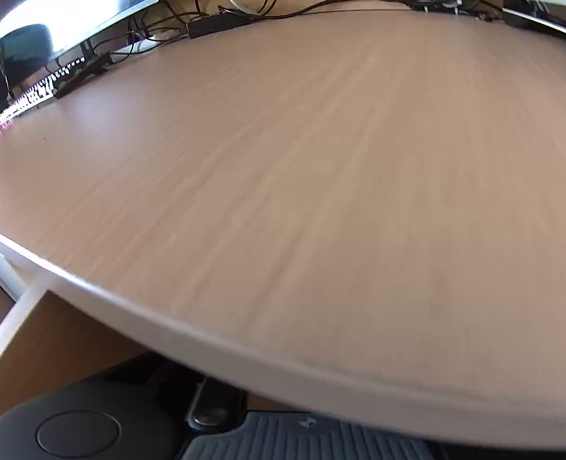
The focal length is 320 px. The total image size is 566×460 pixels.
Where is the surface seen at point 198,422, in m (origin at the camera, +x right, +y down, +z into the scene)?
(-0.017, 0.036, 0.053)

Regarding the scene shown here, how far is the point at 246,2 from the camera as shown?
1.791 feet

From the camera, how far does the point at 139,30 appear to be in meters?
0.542

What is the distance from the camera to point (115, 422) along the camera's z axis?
4.9cm

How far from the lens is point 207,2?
56.5 cm

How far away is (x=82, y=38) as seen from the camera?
0.550 m

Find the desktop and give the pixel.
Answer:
(348, 164)

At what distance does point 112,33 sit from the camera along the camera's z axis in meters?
0.555

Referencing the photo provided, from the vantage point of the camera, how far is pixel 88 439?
42 mm

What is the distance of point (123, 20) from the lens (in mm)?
526
